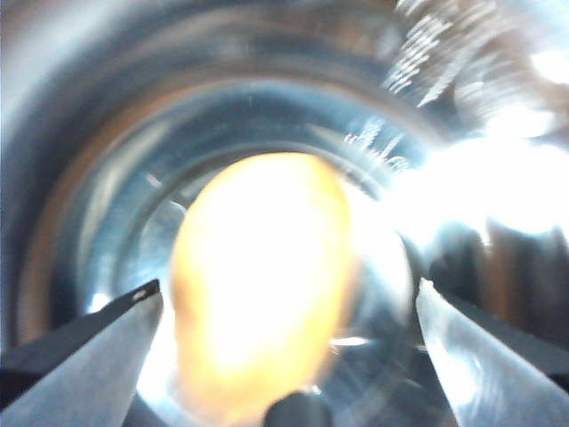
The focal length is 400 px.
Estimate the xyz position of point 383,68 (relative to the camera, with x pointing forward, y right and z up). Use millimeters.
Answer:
(140, 32, 50)

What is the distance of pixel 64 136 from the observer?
150 mm

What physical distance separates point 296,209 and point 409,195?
0.062m

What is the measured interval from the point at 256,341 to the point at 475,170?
103 millimetres

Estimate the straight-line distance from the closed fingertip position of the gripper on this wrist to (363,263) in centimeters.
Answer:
3.8

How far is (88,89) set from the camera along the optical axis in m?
0.145

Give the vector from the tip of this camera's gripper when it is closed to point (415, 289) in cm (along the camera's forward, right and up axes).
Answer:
(2.4, 4.9, -0.4)

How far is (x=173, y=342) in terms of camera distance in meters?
0.121

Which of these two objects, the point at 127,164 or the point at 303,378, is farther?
the point at 127,164

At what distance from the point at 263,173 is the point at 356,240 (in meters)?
0.044

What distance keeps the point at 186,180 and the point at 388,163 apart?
8.5 centimetres

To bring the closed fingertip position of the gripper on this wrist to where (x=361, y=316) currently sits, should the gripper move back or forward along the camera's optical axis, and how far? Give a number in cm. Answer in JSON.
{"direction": "forward", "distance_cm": 2.3}

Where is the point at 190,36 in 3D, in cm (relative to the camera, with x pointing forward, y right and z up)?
(14.3, -3.6, 6.3)

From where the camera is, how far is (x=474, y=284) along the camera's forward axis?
0.152 metres

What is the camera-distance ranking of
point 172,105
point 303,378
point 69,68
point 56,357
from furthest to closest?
point 172,105, point 69,68, point 303,378, point 56,357

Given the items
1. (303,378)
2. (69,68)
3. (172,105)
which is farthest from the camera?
(172,105)

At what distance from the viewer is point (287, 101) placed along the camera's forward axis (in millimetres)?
159

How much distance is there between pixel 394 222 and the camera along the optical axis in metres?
0.163

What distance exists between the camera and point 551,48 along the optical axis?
0.106 meters

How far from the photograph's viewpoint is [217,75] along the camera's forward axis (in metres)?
0.153

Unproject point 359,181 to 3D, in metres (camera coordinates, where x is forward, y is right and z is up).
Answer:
(0.169, 0.029, 0.013)

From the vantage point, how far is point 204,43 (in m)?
0.145

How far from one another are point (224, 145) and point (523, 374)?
0.135 metres

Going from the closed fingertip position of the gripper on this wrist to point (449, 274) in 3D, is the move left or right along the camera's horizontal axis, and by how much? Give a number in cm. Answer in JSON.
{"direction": "right", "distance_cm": 6.1}

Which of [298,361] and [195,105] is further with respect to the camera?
[195,105]

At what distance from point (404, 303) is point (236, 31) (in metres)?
0.120

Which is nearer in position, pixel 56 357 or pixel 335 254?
pixel 56 357
